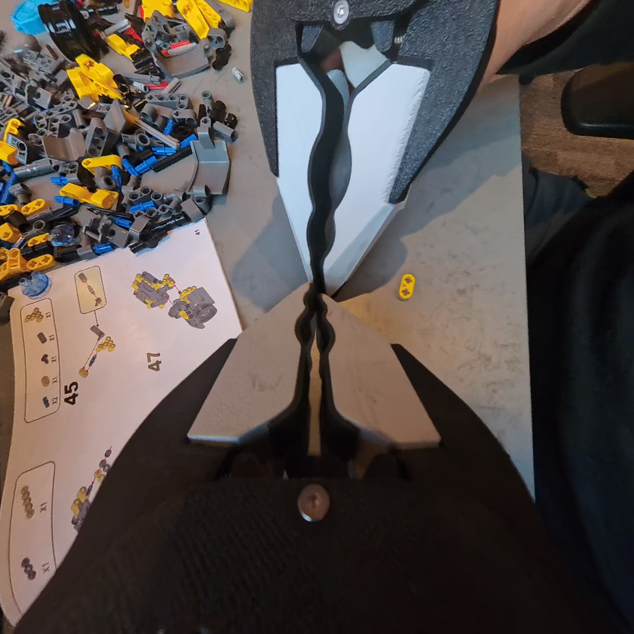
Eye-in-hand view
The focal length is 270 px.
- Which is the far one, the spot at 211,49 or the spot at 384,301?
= spot at 211,49
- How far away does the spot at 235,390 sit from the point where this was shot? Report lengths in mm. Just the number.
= 76
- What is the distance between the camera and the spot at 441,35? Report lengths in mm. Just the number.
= 78
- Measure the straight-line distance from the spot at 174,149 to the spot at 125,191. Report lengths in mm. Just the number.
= 45
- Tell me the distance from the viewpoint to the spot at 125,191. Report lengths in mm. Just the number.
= 175
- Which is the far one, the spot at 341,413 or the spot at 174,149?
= spot at 174,149
